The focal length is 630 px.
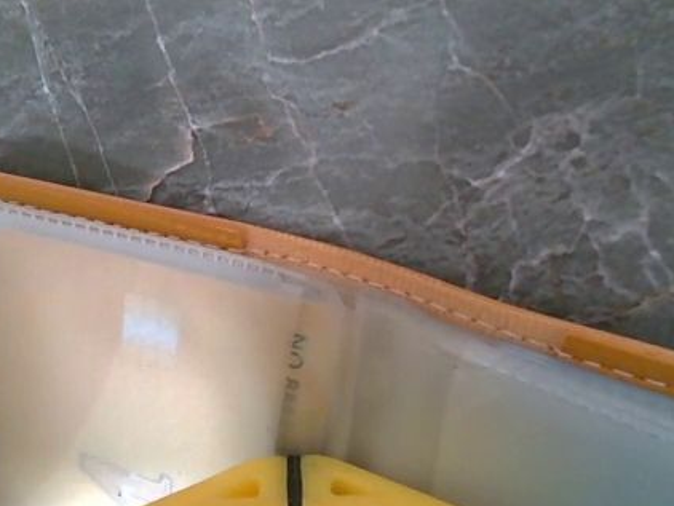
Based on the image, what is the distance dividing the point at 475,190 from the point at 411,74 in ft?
0.05

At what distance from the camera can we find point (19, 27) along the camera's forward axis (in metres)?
0.09

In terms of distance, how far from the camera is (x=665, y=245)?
7.3 cm

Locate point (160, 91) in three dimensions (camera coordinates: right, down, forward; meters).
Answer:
(-0.025, -0.023, 0.086)

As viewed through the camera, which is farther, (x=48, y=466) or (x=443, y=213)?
(x=48, y=466)

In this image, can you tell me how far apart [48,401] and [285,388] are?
0.04 m

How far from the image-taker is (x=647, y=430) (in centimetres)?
7.2

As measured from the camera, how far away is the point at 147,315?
0.09m

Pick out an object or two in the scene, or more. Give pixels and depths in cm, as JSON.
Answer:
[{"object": "card holder", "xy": [101, 205], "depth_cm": 8.9}, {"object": "cream card", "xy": [133, 366], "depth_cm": 9.1}]

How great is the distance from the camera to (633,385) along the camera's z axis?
0.07m

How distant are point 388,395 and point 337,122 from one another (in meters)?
0.04

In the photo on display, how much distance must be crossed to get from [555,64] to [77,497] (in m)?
0.10

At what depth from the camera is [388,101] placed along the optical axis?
7.7 cm

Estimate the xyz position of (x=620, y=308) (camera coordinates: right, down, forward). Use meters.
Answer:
(0.033, 0.007, 0.076)

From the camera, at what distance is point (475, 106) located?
0.245 feet

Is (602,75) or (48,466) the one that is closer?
(602,75)

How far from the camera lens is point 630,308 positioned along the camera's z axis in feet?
0.25

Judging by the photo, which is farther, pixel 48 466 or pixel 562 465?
pixel 48 466
